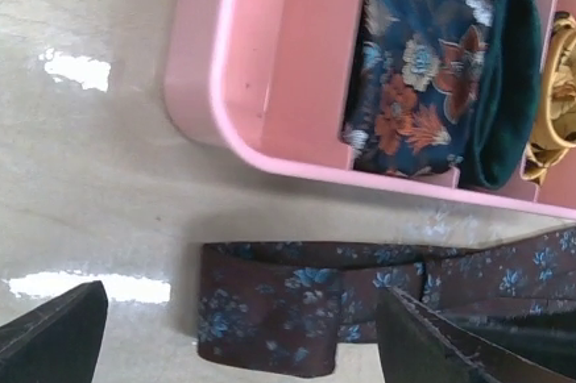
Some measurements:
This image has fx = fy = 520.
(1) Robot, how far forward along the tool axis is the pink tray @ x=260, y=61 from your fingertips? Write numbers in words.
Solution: fifteen centimetres
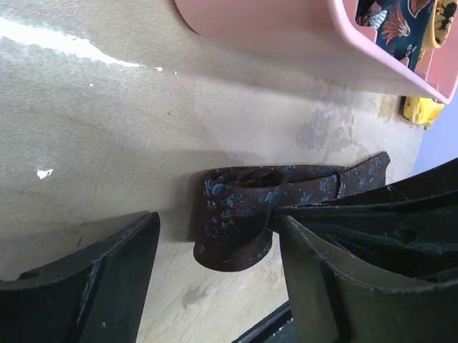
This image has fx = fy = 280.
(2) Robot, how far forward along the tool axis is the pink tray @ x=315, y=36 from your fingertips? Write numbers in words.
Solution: two centimetres
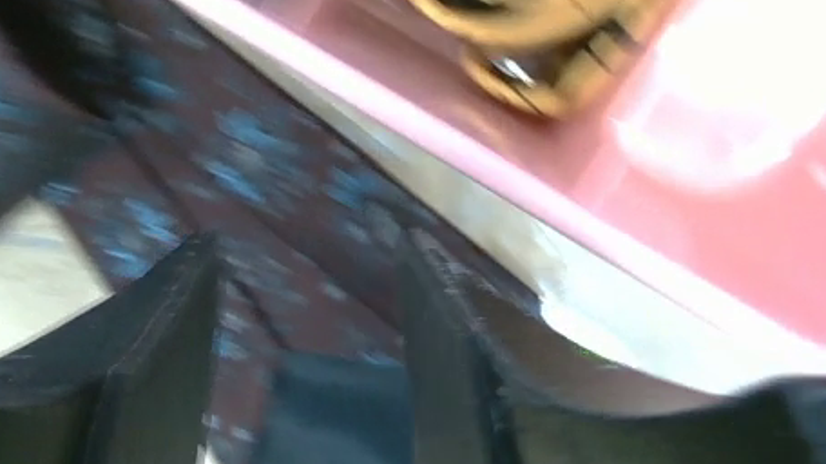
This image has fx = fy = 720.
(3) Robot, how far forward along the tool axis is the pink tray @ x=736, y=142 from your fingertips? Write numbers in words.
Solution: three centimetres
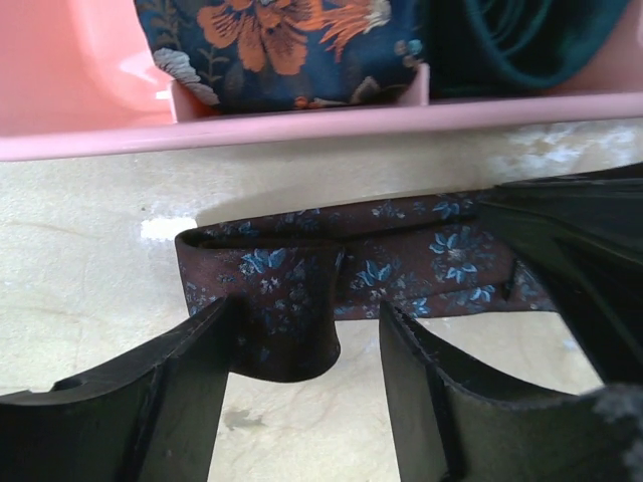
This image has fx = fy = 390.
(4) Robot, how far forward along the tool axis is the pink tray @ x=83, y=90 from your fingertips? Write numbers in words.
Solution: six centimetres
